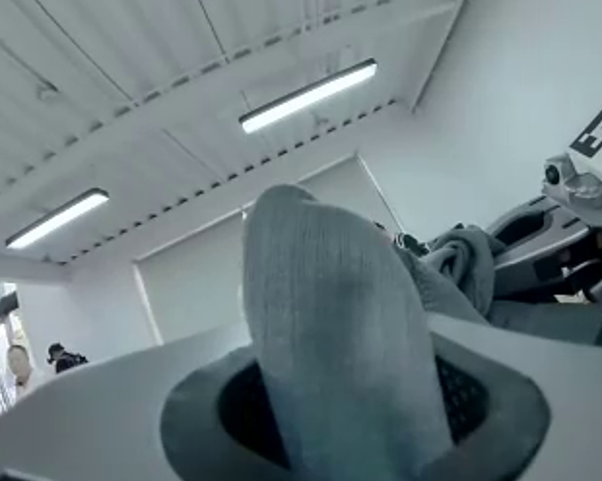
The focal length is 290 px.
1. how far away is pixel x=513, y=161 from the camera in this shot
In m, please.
2.428 metres.
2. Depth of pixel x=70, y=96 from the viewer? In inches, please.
56.7 inches.
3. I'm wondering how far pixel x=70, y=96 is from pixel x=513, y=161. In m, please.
3.741 metres.
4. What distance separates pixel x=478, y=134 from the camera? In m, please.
2.722 metres.
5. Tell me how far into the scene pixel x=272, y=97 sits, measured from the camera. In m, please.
2.418 metres.
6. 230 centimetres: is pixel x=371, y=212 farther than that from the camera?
Yes.
